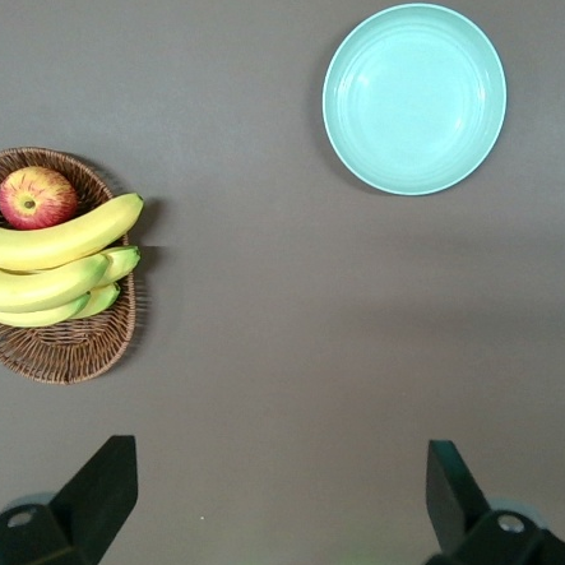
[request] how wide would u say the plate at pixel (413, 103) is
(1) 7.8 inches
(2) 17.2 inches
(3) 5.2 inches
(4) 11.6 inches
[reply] (1) 7.8 inches
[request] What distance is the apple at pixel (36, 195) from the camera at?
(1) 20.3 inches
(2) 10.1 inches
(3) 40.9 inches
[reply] (1) 20.3 inches
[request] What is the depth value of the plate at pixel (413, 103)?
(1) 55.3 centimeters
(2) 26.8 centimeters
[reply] (1) 55.3 centimeters
